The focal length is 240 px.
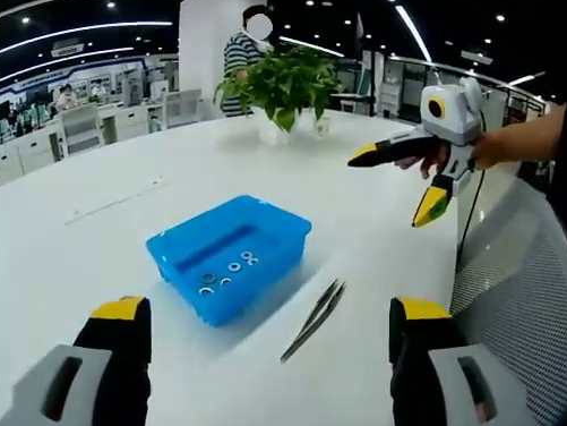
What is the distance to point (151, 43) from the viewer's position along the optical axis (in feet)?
12.872

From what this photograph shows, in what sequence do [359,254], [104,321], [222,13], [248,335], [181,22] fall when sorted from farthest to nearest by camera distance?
1. [181,22]
2. [222,13]
3. [359,254]
4. [248,335]
5. [104,321]

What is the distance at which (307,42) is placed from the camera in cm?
442.5

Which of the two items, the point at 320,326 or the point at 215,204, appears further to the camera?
the point at 215,204

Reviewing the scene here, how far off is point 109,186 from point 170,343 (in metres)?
0.459

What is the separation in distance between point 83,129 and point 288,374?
105.71 inches

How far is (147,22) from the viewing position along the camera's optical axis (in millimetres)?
2965

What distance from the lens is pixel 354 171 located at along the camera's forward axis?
60.3 centimetres

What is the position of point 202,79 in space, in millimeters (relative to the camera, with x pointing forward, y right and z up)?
(2835, -1129, 1853)

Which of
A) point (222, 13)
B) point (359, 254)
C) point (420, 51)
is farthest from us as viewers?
point (420, 51)

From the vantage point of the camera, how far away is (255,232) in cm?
35.6

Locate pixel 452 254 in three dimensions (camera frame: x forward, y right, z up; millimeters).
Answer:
(316, 276, -73)

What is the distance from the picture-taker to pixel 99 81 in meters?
3.556

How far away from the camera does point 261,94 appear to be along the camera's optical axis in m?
0.661

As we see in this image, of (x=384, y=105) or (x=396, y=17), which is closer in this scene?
(x=396, y=17)

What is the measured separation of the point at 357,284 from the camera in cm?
27.6

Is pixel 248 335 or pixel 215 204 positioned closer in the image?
pixel 248 335

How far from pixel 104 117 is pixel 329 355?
9.185 ft

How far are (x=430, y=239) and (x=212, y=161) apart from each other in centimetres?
55.9

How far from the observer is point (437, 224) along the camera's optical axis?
39.2cm

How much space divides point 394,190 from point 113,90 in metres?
5.911

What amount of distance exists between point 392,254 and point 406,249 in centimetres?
3.2

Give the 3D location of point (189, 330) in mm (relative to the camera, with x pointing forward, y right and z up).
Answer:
(209, -93, -121)
